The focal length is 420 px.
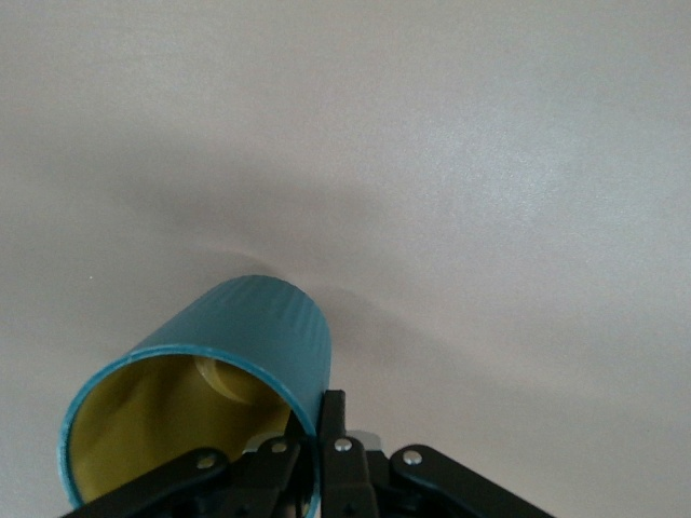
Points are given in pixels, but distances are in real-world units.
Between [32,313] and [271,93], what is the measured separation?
0.207 meters

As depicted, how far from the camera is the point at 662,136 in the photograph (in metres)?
0.232

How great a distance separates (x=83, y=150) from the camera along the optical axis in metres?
0.245

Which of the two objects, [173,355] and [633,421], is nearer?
[173,355]

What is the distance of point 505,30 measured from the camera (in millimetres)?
225

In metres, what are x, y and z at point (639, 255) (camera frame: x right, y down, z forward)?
(0.172, -0.003, 0.245)

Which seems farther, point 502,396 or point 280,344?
point 502,396

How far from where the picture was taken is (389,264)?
0.251 meters

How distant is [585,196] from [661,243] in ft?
0.177

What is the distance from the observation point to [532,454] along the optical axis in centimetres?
27.1

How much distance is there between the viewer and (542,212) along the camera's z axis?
242 millimetres

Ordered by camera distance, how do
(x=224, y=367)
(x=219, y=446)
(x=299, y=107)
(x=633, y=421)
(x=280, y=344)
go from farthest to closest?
(x=633, y=421) > (x=299, y=107) > (x=224, y=367) > (x=219, y=446) > (x=280, y=344)

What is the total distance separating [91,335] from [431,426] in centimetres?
22.7

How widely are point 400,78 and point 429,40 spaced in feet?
0.082

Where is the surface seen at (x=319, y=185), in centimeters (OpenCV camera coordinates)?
(-1.7, -4.4, 24.4)

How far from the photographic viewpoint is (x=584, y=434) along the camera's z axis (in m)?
0.267

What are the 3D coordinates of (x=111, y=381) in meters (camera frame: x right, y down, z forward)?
(-0.078, 0.040, 0.136)

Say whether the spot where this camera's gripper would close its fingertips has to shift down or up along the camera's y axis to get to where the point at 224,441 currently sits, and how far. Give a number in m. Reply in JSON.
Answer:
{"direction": "down", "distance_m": 0.022}

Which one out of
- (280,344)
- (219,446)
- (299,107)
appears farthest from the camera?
(299,107)

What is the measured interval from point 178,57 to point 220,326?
177 mm

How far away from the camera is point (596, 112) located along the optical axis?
23.1 centimetres

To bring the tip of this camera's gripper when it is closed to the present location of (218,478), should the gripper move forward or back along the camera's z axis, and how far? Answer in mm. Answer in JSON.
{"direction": "back", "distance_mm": 58}

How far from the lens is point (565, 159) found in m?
0.236

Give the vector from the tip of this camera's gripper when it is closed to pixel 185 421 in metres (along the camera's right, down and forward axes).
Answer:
(-0.061, 0.011, 0.019)

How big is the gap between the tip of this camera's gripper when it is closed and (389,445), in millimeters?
131

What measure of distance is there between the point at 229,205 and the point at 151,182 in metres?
0.048
